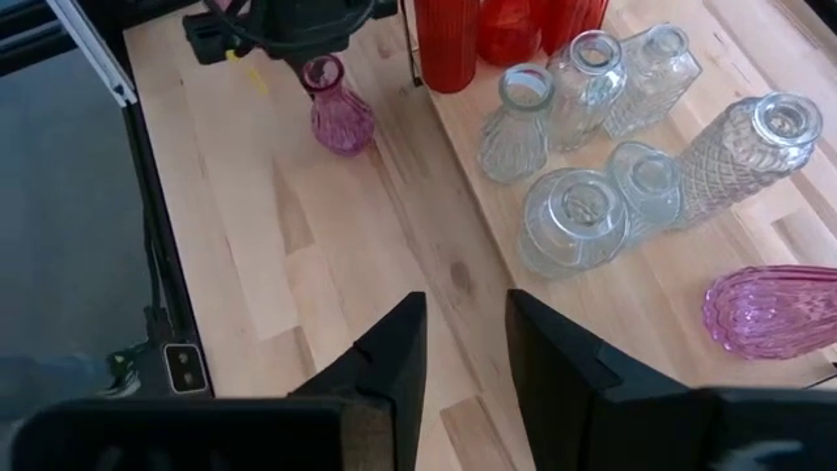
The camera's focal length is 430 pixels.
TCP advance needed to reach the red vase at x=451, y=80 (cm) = 32.1
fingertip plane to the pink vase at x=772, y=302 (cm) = 15.5
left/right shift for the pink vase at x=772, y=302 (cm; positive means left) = -22.3
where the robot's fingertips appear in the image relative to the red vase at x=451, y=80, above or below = below
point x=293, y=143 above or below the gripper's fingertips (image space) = above
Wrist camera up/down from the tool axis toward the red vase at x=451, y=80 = up
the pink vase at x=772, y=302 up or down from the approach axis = down
